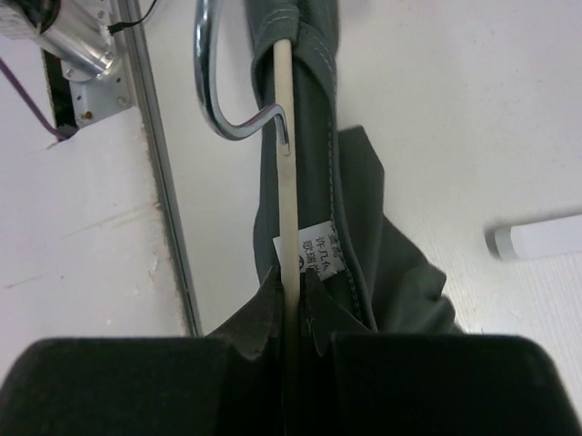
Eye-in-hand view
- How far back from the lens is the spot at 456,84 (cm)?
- About 34.8 centimeters
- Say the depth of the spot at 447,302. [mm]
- About 325 millimeters
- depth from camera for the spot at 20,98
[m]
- About 0.481 meters
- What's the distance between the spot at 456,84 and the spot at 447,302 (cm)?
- About 21.0 centimeters
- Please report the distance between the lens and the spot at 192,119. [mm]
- About 416 millimeters
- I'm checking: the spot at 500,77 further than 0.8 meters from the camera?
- Nope
